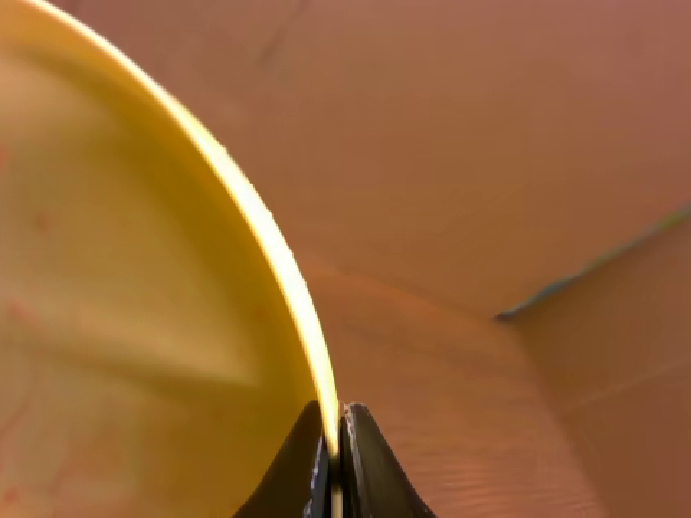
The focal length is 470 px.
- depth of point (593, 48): 46.9 cm.
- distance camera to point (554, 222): 68.2 cm.
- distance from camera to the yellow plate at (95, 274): 12.3 cm.
